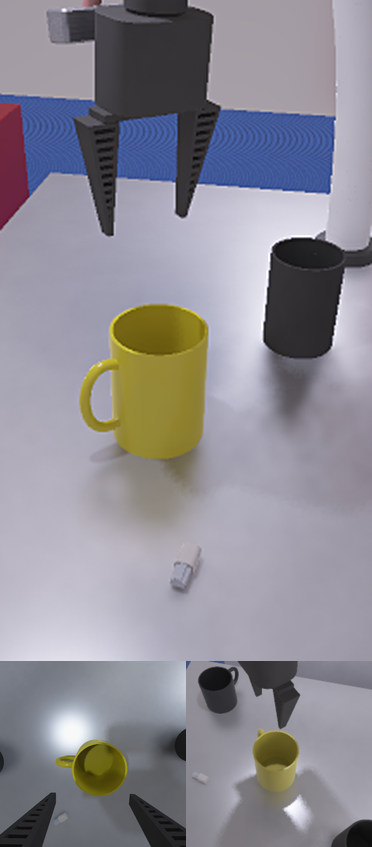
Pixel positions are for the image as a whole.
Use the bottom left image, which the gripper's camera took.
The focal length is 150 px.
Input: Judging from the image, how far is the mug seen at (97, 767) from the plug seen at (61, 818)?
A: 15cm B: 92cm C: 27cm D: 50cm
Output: A
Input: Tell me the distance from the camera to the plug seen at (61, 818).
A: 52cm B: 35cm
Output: B
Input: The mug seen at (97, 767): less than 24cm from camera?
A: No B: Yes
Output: A
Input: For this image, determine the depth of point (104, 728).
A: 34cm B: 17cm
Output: A
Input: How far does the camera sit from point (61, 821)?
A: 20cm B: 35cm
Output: B
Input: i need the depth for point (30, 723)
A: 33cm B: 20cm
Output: A
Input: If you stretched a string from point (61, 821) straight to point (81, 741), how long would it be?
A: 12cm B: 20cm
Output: B
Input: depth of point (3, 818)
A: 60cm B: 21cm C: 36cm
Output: C
